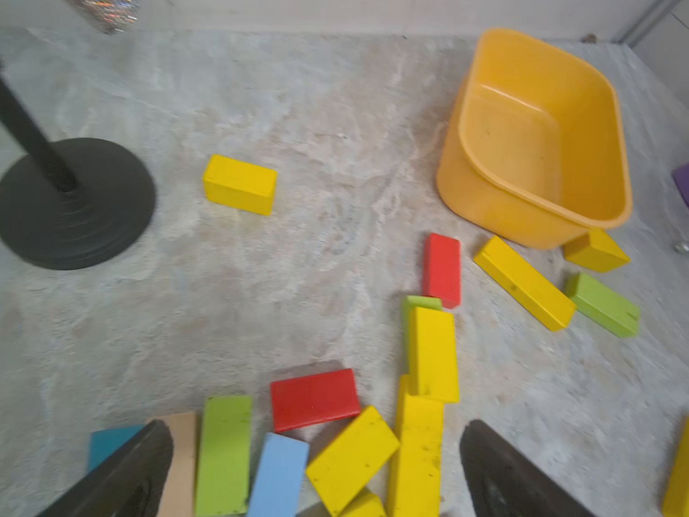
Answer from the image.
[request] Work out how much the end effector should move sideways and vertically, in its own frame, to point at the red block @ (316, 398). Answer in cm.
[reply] Left by 0.1 centimetres, down by 7.9 centimetres.
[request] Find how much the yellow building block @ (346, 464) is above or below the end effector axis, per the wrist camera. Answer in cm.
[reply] Down by 10.2 centimetres.
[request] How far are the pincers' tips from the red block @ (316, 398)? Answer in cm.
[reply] 11.0 centimetres.
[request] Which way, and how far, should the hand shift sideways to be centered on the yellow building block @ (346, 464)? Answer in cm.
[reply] Right by 1.7 centimetres.
